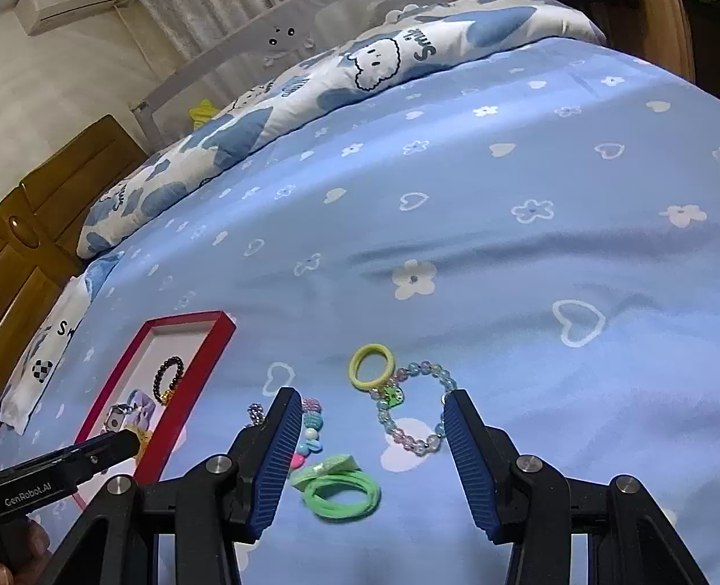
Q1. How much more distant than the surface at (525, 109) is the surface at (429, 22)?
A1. Approximately 14.2 inches.

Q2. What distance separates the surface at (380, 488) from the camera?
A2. Approximately 7.4 inches.

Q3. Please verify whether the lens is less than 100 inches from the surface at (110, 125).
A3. Yes.

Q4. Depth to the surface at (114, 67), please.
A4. Approximately 59.9 inches.

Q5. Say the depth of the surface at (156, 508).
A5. Approximately 2.4 inches.

